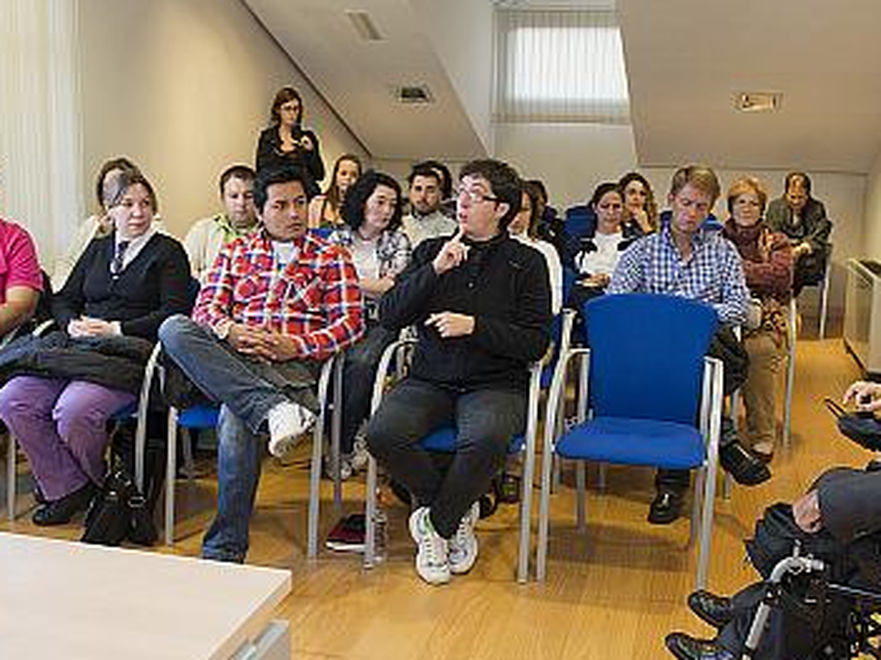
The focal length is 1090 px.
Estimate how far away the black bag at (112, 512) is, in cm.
356.8
